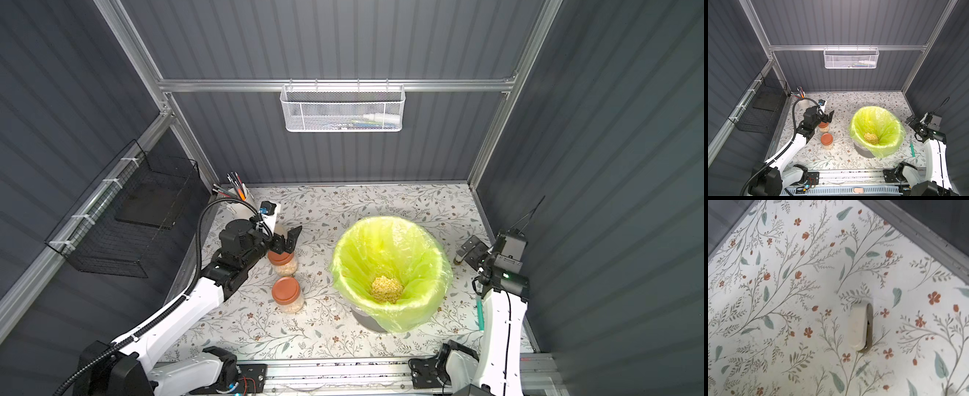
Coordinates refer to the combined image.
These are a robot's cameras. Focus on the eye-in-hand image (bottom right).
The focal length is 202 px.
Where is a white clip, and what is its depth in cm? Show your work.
Pixel: (859, 327)
Edges: (860, 352), (861, 301)
Span in the image = sqrt((861 - 860)**2 + (352 - 301)**2) = 51 px
Actual span ~ 6.6 cm
Depth = focal length * actual span / span in the image = 202 * 6.6 / 51 = 26.1 cm
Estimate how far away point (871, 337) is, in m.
0.298
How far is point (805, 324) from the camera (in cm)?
34.7
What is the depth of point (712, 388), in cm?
39.4
